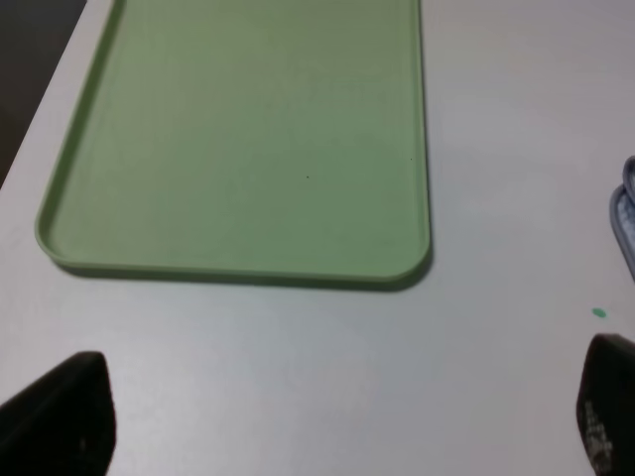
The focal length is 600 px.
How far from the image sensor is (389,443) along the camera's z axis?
346 mm

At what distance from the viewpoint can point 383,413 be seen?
0.355 meters

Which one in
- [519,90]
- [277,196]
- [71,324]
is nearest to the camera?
[71,324]

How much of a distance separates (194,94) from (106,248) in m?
0.149

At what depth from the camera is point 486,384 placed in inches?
14.35

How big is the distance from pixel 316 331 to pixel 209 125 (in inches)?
7.46

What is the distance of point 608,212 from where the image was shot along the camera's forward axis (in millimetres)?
428

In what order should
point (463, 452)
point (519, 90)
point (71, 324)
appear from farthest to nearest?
point (519, 90), point (71, 324), point (463, 452)

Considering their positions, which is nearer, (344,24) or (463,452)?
(463,452)

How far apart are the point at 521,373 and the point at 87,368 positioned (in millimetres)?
319

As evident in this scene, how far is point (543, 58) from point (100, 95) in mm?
364

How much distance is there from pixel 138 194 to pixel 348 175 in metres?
0.153

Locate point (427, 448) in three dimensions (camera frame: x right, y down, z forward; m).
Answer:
(0.062, 0.121, 0.345)

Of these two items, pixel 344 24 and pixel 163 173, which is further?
pixel 344 24

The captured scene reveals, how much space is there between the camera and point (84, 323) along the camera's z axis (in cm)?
38.4

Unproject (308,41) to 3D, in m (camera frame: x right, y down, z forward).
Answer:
(-0.008, -0.167, 0.519)

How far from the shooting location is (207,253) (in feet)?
1.344

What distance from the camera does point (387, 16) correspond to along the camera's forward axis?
1.756 feet

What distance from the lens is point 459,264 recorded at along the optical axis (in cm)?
40.7

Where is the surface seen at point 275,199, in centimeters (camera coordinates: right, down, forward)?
(-3.0, -2.6, 43.2)

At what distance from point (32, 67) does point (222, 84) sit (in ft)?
0.797

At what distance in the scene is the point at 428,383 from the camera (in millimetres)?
365

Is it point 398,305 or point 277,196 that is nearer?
point 398,305
